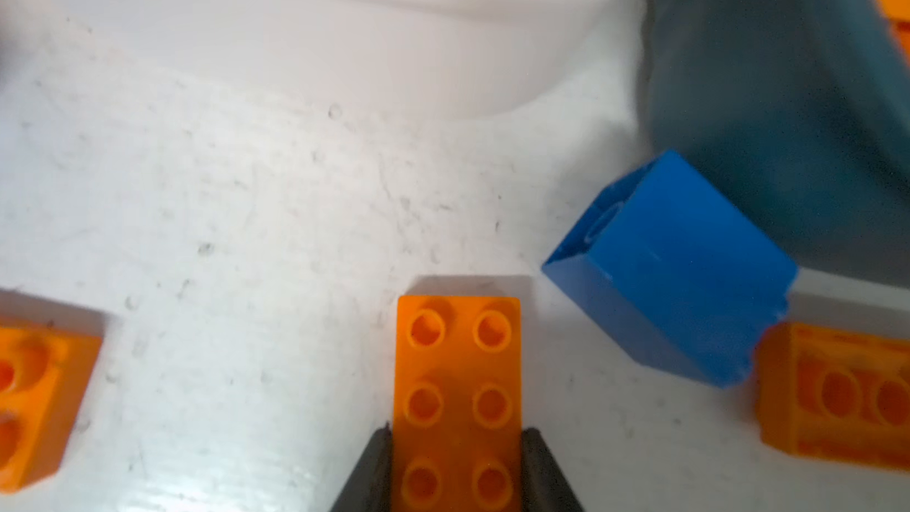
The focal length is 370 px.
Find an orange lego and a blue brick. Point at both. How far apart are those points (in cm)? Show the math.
Orange lego: pixel (456, 425), depth ≈ 8.8 cm
Blue brick: pixel (666, 265), depth ≈ 7.9 cm
Gap across the image ≈ 5.7 cm
Depth gap = 8.8 − 7.9 = 0.9 cm
Distance = √(gap across the image² + depth gap²) = √(5.7² + 0.9²) = 5.8 cm
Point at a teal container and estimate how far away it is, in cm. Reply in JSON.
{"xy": [785, 97], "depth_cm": 6.2}
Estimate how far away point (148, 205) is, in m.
0.102
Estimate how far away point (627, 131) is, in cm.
11.7
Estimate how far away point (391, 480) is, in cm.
8.5
